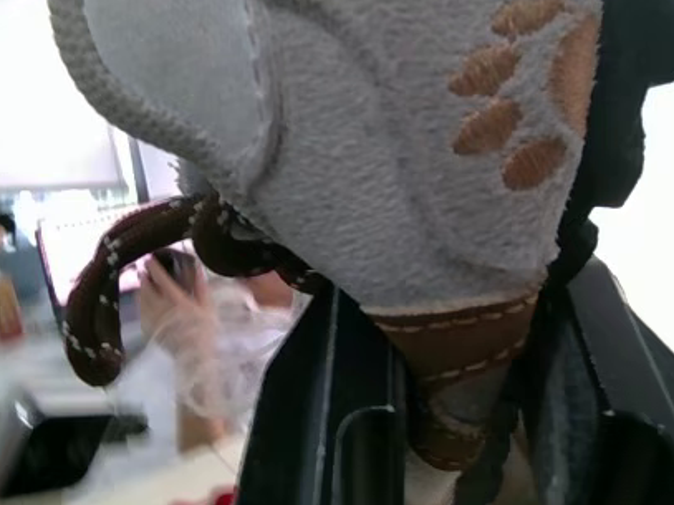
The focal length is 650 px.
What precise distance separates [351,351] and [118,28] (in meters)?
0.04

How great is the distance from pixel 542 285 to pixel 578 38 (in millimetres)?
25

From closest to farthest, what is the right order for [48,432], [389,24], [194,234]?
[389,24], [194,234], [48,432]

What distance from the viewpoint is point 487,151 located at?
0.194 feet

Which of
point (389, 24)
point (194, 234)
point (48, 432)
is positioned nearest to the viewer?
point (389, 24)

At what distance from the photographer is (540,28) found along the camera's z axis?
5.8cm

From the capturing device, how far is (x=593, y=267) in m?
0.07

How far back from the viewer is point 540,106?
59 mm

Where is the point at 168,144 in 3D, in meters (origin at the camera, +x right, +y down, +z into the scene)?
(-0.017, -0.011, 0.066)

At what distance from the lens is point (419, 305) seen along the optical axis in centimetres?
6.4

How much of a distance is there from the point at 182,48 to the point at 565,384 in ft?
0.17

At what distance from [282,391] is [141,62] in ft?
0.12

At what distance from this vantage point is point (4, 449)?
24.7 centimetres

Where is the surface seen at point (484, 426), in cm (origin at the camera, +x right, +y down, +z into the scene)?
(1.7, 2.0, 7.5)

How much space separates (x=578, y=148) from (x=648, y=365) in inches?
0.90

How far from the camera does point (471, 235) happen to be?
6.0 centimetres

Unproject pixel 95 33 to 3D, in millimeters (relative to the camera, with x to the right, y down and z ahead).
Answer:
(-24, -22, 67)

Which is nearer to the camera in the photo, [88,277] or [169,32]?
[169,32]

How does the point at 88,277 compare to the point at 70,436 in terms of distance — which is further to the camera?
the point at 70,436

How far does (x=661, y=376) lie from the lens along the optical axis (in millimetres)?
61

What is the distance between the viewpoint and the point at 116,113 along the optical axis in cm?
6.6

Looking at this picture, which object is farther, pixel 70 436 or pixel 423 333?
pixel 70 436
